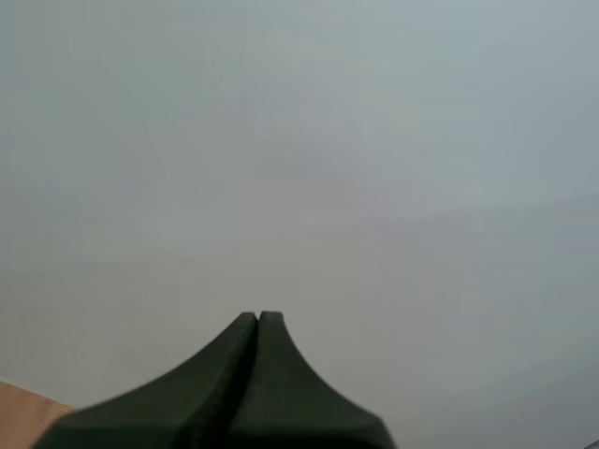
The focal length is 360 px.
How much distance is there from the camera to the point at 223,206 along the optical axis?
0.871 feet

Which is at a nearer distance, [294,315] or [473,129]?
[473,129]

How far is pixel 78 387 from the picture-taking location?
0.415 m

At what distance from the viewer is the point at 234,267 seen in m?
0.295

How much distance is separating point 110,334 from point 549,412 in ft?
1.451

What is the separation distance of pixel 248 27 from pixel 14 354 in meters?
0.428

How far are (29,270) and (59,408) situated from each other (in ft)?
0.710

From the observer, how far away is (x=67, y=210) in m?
0.283

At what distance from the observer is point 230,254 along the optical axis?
289 mm

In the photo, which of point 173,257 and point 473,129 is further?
point 173,257

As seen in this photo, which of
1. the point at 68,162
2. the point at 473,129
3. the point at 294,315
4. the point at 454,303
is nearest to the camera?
the point at 473,129

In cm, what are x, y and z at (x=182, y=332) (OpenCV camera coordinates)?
(-11.3, 9.9, 34.4)

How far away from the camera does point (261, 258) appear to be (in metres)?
0.287

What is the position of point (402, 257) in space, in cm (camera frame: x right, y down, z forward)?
(7.7, 2.2, 27.5)

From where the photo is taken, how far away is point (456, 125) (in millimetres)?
221

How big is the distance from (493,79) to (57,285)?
0.383 metres

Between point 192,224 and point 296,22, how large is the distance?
158mm

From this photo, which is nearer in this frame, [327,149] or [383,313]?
[327,149]

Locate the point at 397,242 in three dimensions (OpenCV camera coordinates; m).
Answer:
(0.071, 0.011, 0.268)

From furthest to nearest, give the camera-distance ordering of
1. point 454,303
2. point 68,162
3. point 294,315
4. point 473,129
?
point 294,315
point 454,303
point 68,162
point 473,129

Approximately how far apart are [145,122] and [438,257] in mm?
228

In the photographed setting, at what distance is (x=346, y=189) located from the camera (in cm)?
24.9

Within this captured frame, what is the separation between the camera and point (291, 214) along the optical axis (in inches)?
10.38
